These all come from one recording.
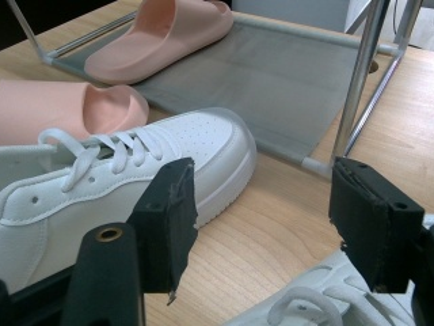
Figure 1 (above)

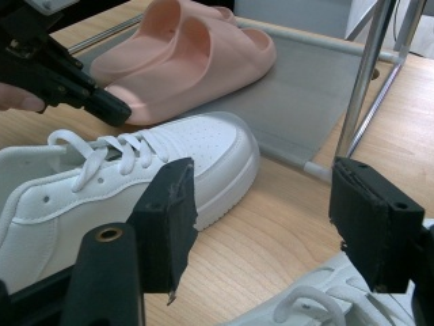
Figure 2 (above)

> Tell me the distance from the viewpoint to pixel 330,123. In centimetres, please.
32.8
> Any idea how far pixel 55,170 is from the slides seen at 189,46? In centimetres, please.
27.7
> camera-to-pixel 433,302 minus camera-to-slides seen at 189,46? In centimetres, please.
-35.8
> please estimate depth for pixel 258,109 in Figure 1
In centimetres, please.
34.6
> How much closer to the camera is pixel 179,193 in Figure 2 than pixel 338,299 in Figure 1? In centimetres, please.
3.7
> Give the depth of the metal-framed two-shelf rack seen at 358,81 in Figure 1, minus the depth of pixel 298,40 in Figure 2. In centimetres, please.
-27.7
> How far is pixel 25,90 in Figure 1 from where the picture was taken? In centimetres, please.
29.3
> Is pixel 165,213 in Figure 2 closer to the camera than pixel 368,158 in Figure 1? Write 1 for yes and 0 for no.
1
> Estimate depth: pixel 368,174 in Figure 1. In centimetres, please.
8.5
